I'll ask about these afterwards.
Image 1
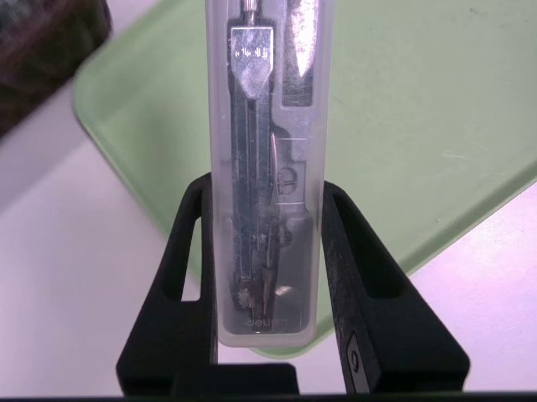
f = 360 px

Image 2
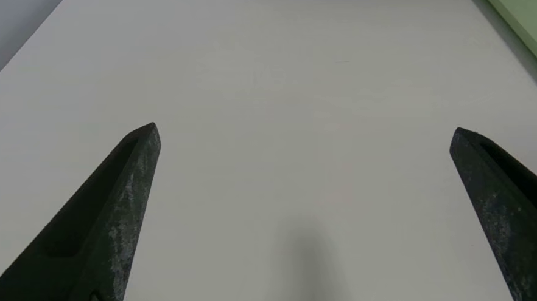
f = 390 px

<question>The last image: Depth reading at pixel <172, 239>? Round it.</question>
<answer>~20 cm</answer>
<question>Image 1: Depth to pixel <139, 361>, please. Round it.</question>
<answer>~8 cm</answer>
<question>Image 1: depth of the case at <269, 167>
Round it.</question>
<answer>~13 cm</answer>
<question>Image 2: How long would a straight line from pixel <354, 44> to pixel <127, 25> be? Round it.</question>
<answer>~21 cm</answer>
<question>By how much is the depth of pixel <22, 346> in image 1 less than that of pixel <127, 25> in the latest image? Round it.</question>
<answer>9 cm</answer>
